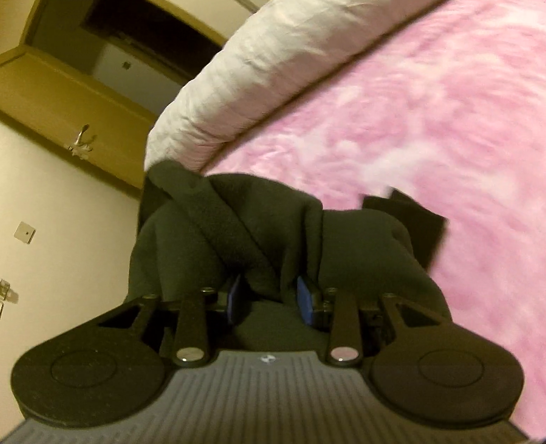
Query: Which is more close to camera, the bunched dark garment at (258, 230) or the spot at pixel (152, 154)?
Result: Comparing the bunched dark garment at (258, 230) and the spot at pixel (152, 154), the smaller distance from the camera belongs to the bunched dark garment at (258, 230).
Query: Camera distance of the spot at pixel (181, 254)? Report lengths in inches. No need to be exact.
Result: From the viewpoint of this photo, the spot at pixel (181, 254) is 5 in away.
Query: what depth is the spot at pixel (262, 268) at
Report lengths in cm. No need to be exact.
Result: From where the picture was taken, the spot at pixel (262, 268) is about 13 cm away.
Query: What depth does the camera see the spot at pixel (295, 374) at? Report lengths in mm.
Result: The depth of the spot at pixel (295, 374) is 55 mm.
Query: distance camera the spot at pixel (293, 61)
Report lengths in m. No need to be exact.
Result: The depth of the spot at pixel (293, 61) is 0.35 m.
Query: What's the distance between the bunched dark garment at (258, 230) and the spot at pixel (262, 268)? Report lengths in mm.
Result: Straight-line distance, the bunched dark garment at (258, 230) to the spot at pixel (262, 268): 19 mm.
